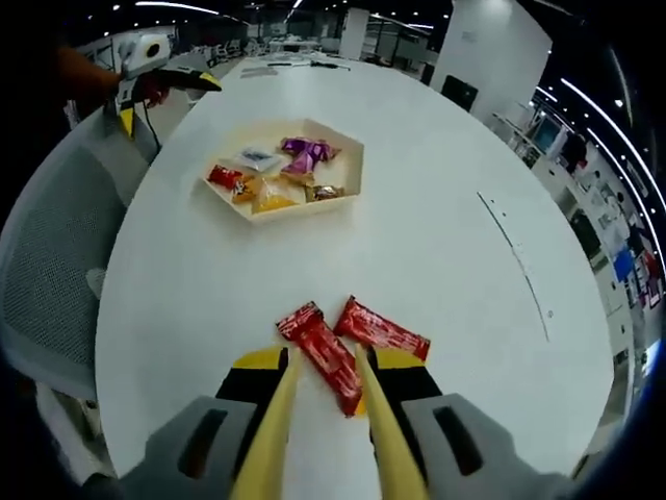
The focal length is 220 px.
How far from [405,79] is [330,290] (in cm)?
143.4

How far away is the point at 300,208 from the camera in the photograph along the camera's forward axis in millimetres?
202

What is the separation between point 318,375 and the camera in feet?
0.491

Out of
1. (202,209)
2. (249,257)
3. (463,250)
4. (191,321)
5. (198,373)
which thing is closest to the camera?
(198,373)

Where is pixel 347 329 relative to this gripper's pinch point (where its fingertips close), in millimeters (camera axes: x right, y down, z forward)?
(2, 4, 35)

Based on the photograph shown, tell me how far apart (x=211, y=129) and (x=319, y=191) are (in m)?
0.286

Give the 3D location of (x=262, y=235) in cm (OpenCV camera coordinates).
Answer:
(-6.7, -1.7, 21.3)

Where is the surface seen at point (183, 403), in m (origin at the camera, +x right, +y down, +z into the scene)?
(-0.117, 0.121, 0.115)

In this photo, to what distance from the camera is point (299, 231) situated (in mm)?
222

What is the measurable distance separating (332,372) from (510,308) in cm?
24.0

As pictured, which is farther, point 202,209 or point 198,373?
point 202,209

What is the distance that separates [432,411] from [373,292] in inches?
5.72

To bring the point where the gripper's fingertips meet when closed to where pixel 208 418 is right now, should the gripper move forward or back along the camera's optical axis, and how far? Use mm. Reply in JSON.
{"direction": "back", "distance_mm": 81}

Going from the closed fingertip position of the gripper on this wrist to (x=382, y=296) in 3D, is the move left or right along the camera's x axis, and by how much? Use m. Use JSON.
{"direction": "right", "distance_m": 0.037}

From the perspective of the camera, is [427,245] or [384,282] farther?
[427,245]

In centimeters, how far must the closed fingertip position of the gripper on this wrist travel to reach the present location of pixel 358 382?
4.1

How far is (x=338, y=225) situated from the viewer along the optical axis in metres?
0.234

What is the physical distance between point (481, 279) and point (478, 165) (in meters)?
0.352

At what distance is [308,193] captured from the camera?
241 mm

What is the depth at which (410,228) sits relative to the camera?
0.247 meters

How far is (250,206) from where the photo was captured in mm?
223

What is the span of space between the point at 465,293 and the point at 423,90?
1191 mm

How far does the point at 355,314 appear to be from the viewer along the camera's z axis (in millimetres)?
168

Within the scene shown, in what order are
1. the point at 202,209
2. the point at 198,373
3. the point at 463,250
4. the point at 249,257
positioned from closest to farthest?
the point at 198,373 < the point at 249,257 < the point at 202,209 < the point at 463,250

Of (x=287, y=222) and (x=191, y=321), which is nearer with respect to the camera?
(x=191, y=321)

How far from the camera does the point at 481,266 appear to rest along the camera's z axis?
23.4cm

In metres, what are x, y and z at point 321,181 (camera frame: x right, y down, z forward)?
(-0.011, -0.087, 0.261)
